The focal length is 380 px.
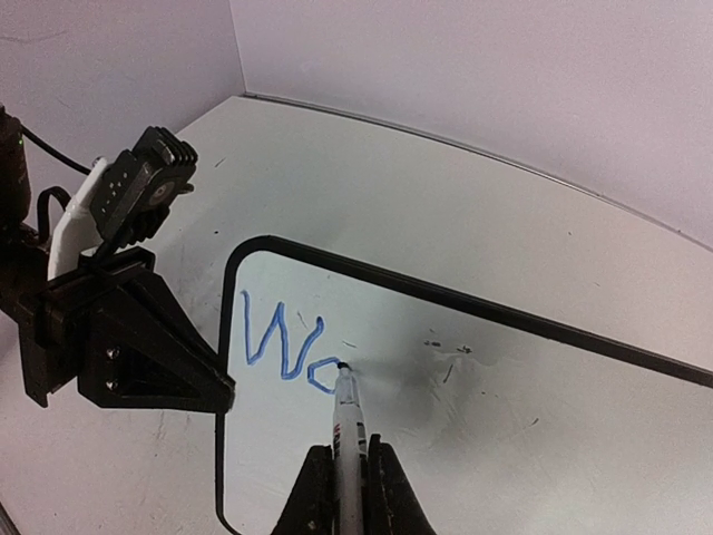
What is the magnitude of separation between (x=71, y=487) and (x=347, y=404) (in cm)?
32.1

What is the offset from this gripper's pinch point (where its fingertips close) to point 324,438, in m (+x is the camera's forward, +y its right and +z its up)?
(0.068, -0.013, -0.025)

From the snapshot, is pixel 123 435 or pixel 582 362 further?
pixel 123 435

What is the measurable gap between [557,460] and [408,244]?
305 millimetres

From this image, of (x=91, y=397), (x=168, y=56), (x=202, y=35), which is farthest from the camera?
(x=202, y=35)

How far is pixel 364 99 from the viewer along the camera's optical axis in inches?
24.17

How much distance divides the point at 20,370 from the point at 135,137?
0.41m

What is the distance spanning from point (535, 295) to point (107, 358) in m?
0.37

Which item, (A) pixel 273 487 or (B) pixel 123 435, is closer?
(A) pixel 273 487

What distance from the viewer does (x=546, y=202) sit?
45.6cm

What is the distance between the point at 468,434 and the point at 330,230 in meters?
0.32

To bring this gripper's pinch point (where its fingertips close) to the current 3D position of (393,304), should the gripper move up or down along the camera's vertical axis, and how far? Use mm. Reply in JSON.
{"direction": "up", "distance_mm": 38}

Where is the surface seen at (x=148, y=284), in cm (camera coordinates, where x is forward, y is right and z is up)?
(18.6, -10.6, -0.8)

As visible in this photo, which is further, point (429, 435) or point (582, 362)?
point (429, 435)

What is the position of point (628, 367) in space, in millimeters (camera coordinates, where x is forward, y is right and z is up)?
(116, 107, -37)

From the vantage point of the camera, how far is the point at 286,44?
1.982ft

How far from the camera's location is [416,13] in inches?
18.13

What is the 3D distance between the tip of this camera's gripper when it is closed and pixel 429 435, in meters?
0.06

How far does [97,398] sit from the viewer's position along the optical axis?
6.56 inches

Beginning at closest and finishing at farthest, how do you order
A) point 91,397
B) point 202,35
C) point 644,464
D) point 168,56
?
1. point 644,464
2. point 91,397
3. point 168,56
4. point 202,35

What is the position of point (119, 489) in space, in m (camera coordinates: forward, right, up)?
(0.252, -0.196, -0.189)

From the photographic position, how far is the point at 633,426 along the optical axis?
0.394ft

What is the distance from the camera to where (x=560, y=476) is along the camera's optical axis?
0.13m

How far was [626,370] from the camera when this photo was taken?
4.60 inches

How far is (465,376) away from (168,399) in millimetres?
141

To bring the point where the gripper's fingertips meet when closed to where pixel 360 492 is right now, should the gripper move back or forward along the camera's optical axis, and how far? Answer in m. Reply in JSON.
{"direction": "back", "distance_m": 0.020}

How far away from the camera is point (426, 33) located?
47.7 centimetres
